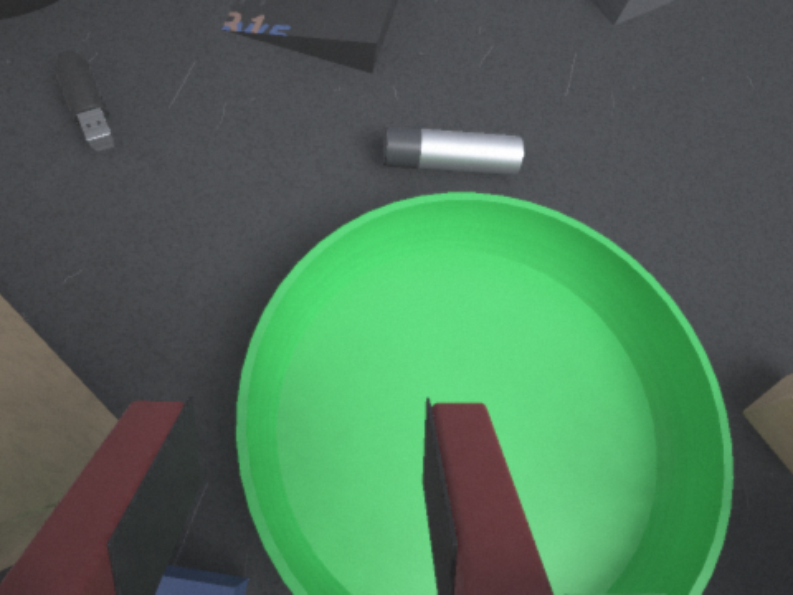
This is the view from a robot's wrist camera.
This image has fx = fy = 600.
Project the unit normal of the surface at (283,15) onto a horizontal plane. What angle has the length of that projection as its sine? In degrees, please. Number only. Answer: 14
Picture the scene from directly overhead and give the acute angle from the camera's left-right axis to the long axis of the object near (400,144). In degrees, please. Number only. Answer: 0
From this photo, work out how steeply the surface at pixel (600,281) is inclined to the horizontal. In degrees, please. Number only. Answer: 69
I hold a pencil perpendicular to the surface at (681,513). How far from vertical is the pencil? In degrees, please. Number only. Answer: 69
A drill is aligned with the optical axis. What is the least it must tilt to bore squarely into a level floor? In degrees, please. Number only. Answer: 23
